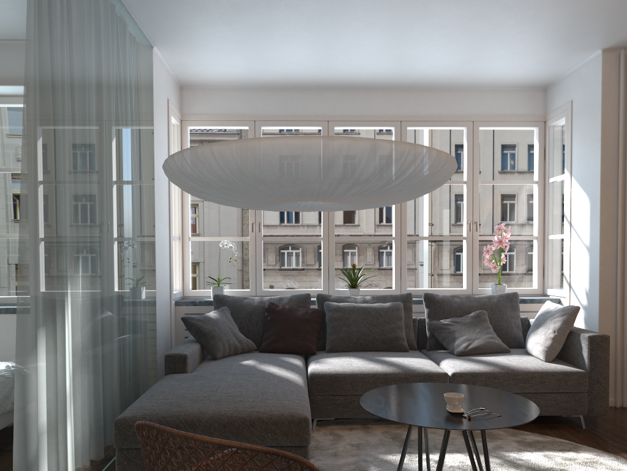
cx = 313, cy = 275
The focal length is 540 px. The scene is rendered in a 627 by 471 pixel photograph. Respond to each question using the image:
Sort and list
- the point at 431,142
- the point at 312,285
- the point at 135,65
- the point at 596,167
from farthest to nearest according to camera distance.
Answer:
the point at 312,285, the point at 431,142, the point at 596,167, the point at 135,65

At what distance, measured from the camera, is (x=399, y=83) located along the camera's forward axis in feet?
16.4

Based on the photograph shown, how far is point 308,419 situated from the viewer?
2667 mm

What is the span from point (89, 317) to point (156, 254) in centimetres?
140

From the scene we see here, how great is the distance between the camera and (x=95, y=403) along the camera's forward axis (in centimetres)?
292

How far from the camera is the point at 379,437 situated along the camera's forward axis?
353 centimetres

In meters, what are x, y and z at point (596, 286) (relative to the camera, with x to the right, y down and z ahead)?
(2.25, 0.08, 4.31)

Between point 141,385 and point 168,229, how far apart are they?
1405 millimetres

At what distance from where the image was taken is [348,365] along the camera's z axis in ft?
12.4

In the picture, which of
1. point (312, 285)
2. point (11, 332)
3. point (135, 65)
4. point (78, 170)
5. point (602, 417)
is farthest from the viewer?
point (312, 285)

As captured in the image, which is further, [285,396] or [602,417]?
[602,417]

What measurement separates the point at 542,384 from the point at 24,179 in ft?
10.8

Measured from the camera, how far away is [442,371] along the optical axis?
3691 millimetres

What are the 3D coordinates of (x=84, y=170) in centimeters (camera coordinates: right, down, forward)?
(-118, -54, 278)

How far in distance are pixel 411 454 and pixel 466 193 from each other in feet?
9.24

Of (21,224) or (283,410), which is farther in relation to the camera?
(283,410)

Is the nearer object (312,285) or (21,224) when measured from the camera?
(21,224)

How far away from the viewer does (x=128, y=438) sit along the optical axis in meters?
2.63

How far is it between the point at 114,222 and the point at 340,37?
211 centimetres

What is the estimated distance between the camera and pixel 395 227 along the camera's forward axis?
515 cm

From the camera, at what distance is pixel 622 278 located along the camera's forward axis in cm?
426

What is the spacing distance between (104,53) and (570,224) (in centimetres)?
387

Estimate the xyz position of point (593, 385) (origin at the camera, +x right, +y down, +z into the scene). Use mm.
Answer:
(1915, 745, 3702)
